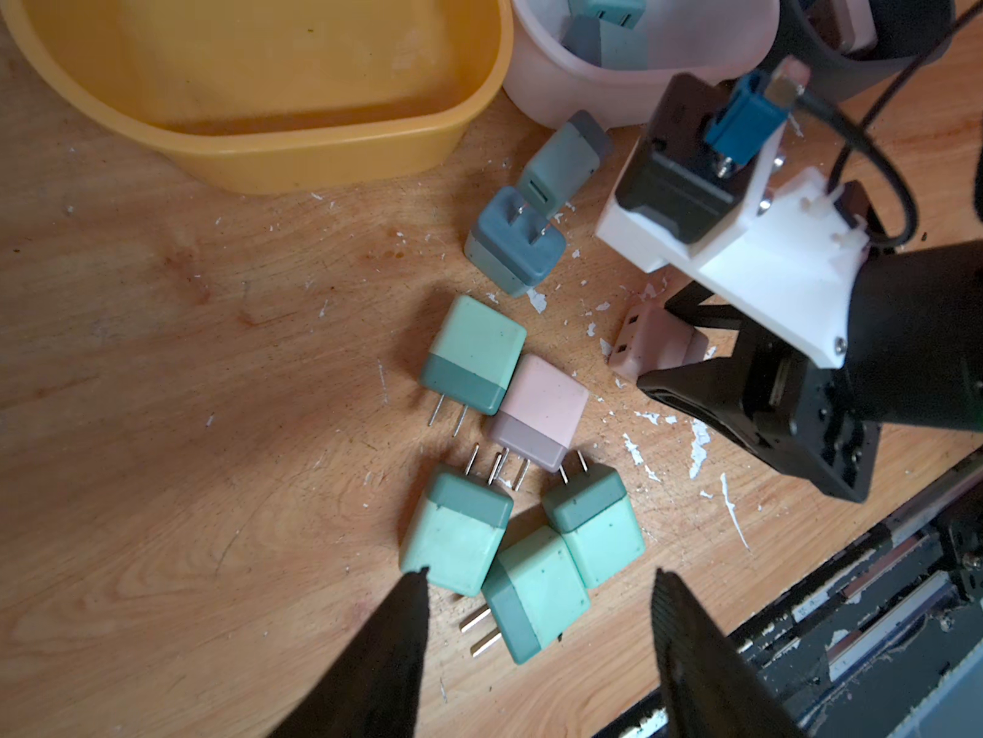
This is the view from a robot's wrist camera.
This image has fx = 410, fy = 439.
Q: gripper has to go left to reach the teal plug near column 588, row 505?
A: nope
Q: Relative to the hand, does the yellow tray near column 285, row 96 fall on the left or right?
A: Left, no doubt.
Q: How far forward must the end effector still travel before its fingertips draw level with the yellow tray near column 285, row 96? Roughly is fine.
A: 17 cm ahead.
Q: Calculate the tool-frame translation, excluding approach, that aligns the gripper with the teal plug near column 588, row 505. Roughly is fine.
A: To line the gripper up with the teal plug near column 588, row 505 in its own frame, it should move 3 cm to the right and 7 cm down.
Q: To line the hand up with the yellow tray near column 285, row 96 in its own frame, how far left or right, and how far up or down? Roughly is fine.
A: Move the gripper 12 cm to the left and 10 cm up.
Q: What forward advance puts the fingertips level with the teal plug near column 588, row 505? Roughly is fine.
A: About 9 cm.
